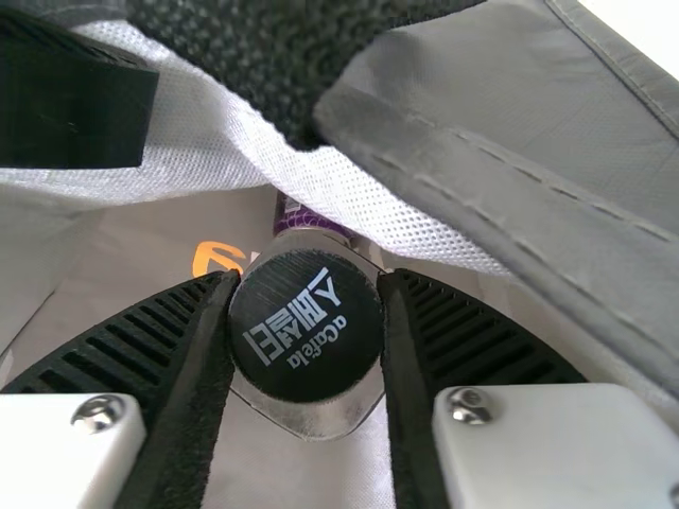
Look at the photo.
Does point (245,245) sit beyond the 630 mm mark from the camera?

No

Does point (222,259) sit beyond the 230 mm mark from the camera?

Yes

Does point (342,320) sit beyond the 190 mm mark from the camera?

No

